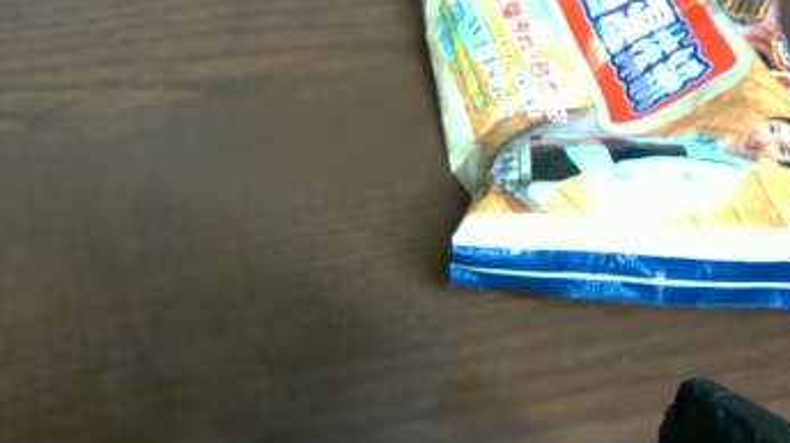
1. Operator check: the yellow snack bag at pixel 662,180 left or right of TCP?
right
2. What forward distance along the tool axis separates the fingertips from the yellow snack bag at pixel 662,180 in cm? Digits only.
11.4
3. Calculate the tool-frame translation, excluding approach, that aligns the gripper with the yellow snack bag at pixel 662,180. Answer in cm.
10.3 right, 2.6 down
